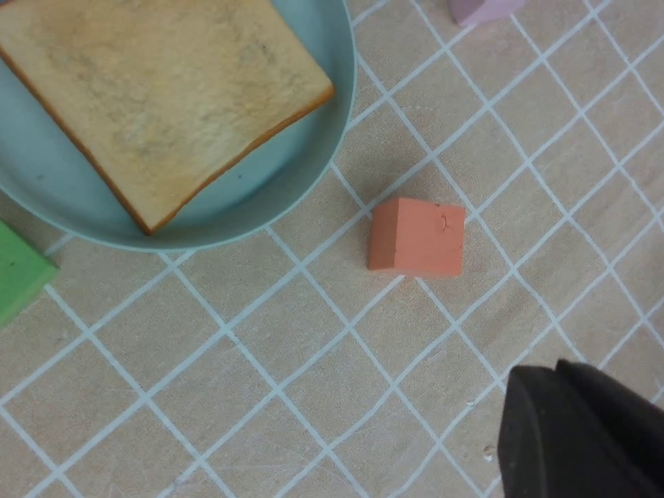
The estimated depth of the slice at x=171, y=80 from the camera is 287mm.
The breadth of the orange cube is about 46mm.
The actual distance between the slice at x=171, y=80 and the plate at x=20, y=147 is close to 74mm.
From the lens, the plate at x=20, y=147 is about 283mm away.
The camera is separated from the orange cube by 300mm.
